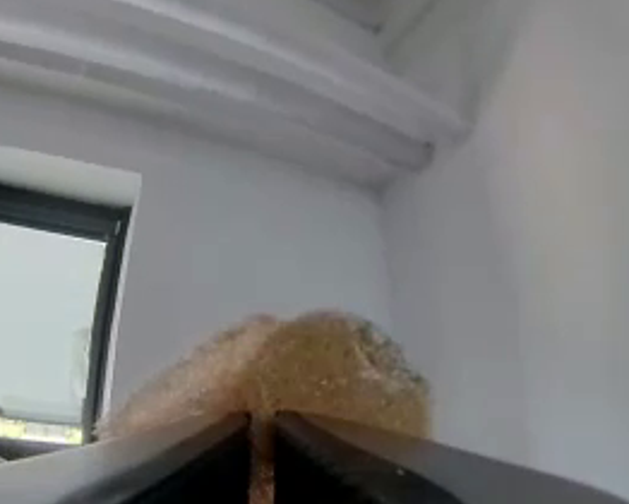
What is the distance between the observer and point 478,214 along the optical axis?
115.4 cm

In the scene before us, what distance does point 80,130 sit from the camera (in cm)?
94.5

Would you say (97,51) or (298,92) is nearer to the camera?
(97,51)

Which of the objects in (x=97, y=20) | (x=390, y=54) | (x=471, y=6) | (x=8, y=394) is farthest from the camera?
(x=390, y=54)

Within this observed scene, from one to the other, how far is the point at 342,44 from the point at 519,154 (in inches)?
39.71

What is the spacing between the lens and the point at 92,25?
0.740 meters

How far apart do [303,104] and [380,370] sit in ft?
3.541

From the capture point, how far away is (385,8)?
172.3 cm

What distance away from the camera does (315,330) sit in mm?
122

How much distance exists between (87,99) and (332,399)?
1228 mm

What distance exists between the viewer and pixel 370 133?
4.014ft

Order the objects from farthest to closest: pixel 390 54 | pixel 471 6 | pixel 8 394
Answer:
pixel 390 54, pixel 471 6, pixel 8 394

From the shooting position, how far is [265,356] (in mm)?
117

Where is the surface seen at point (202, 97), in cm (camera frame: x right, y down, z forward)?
(-32.7, -46.7, 100.0)

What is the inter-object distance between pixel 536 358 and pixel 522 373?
0.061 m

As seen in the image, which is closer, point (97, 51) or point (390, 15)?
point (97, 51)

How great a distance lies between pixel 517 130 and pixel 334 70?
60.0 centimetres

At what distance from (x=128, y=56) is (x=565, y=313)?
1.343m

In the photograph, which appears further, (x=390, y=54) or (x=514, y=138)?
(x=390, y=54)

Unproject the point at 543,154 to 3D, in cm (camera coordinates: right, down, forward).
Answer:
(67.0, -27.2, 96.8)

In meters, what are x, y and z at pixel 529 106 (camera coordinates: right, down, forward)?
(0.671, -0.435, 1.013)

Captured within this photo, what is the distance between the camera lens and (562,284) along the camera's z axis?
894 millimetres

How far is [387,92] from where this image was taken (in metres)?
1.022
